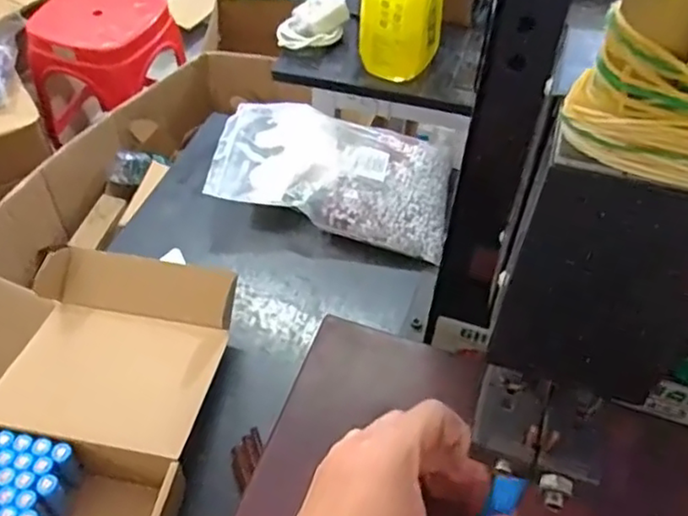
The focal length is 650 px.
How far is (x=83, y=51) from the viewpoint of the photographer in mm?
1409

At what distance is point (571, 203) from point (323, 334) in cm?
18.1

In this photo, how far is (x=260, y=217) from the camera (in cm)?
70.4

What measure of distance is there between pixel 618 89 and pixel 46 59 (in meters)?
1.520

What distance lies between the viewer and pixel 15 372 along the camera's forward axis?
1.677ft

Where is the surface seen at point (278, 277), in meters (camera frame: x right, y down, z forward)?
(-0.065, 0.019, 0.644)

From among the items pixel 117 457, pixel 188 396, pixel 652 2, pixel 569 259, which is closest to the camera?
pixel 652 2

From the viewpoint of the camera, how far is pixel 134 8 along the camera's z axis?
1518 mm

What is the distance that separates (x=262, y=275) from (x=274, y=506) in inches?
11.84

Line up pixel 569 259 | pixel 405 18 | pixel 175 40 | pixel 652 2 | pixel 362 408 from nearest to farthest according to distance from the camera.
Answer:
pixel 652 2 < pixel 569 259 < pixel 362 408 < pixel 405 18 < pixel 175 40

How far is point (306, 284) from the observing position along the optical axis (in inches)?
25.29

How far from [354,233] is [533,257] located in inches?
12.14

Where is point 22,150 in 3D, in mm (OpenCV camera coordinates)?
(-688, -229, 1351)

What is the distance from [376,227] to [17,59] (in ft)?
3.975

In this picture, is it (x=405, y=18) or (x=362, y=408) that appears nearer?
(x=362, y=408)

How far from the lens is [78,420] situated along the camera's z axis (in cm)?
48.1

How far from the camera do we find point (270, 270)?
25.51 inches

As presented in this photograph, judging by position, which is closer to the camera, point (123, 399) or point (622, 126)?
point (622, 126)

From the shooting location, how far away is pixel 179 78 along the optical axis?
134.2 cm

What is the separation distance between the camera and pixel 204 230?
67.1cm

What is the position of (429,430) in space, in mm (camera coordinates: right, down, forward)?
(41, 85, 330)

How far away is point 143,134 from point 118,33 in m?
0.278

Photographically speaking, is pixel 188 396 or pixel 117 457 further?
pixel 188 396
